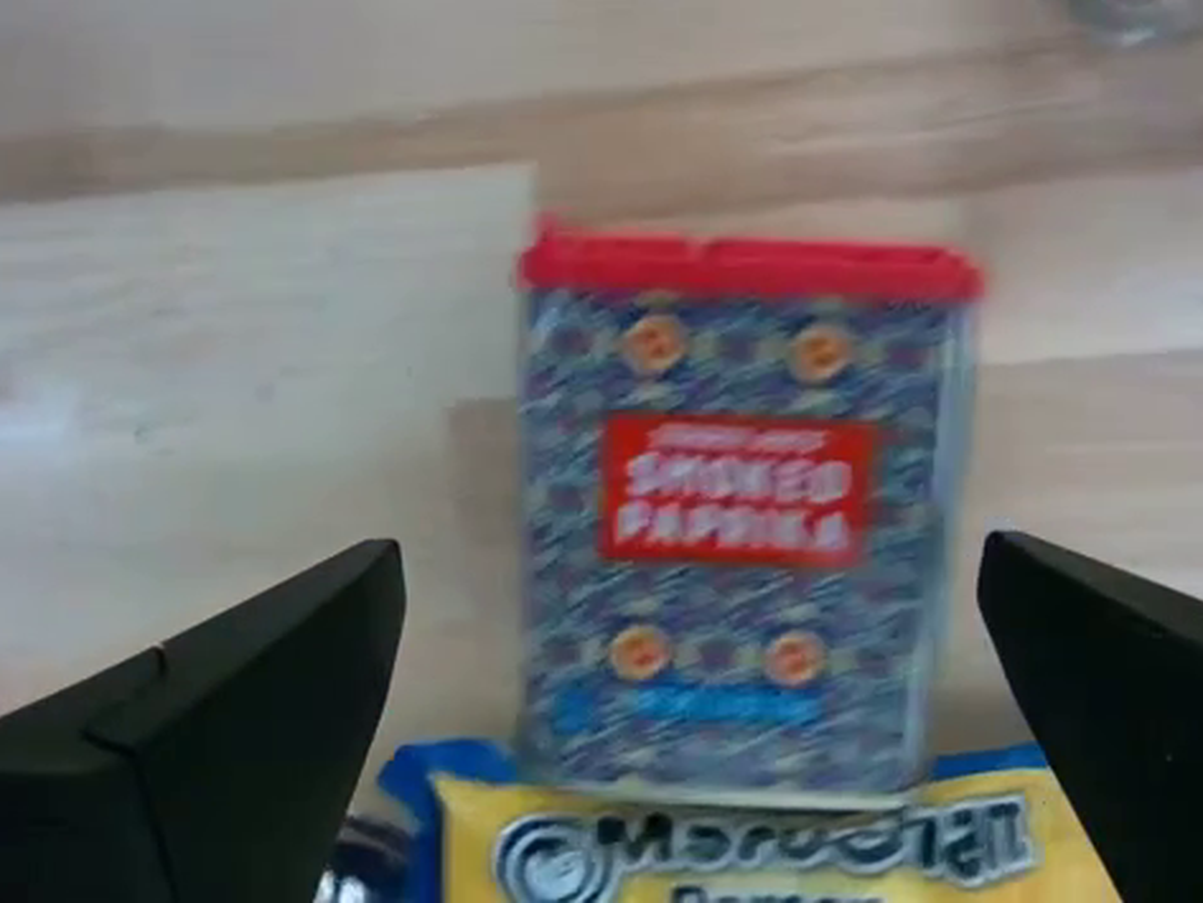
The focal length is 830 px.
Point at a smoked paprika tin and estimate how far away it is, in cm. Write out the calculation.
Pixel: (749, 380)
Opposite edges: (525, 507), (949, 533)
Size in the image = √((949 - 525)² + (533 - 507)²) = 425 px
True size ≈ 5.7 cm
Depth = focal length · true size / size in the image = 830 · 5.7 / 425 = 11.1 cm
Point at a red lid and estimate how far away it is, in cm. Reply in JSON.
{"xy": [614, 263], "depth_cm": 10.7}
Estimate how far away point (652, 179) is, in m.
0.152
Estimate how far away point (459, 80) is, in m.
0.150
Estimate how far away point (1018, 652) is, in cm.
10.7
